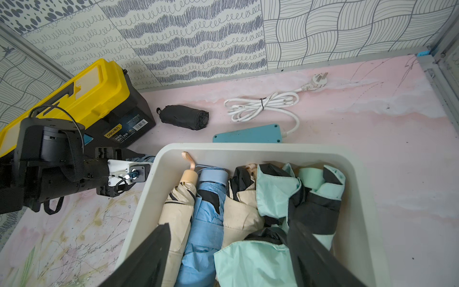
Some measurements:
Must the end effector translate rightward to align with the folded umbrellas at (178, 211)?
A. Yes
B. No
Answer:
B.
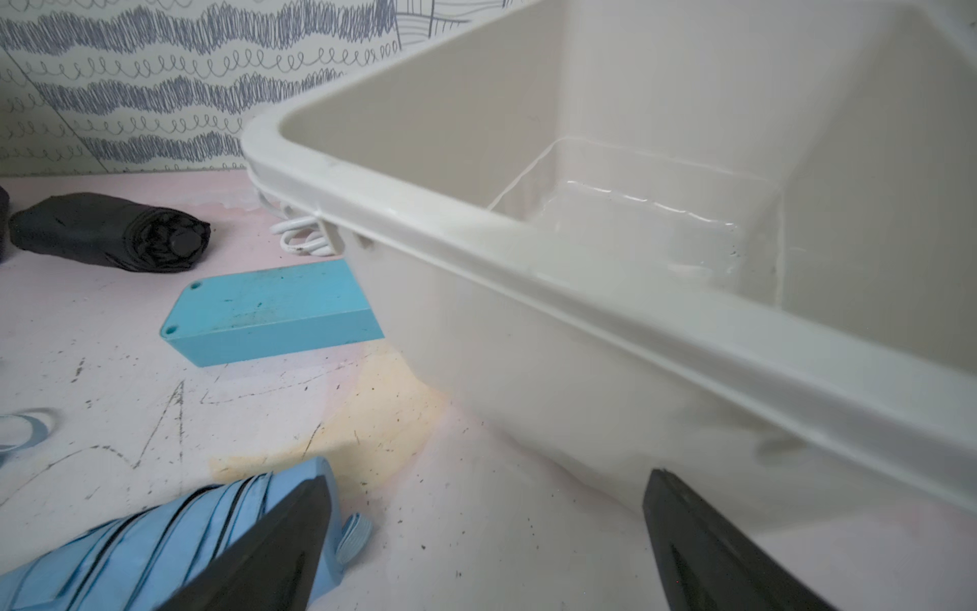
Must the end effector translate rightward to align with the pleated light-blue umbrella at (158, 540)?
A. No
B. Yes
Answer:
A.
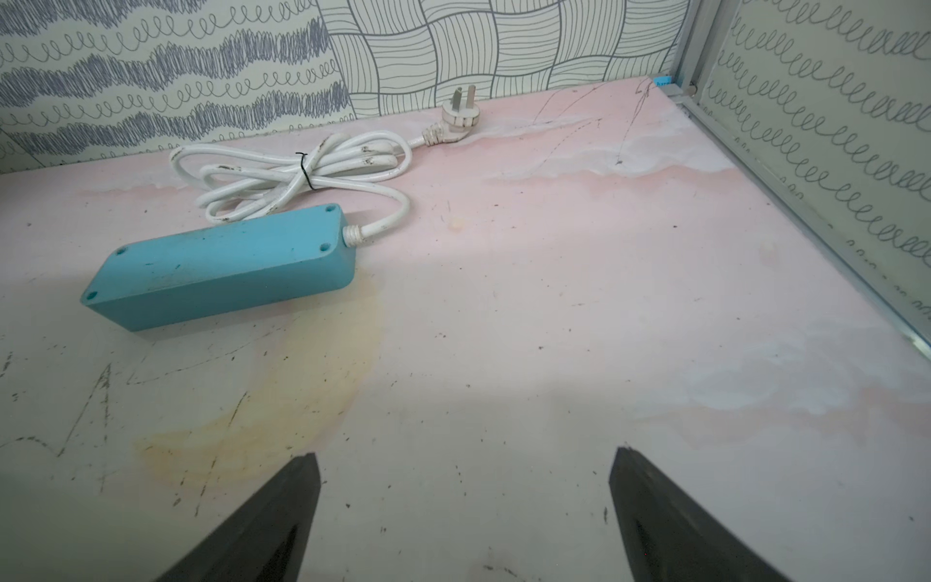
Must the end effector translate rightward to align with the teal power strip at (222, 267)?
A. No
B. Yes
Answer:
A.
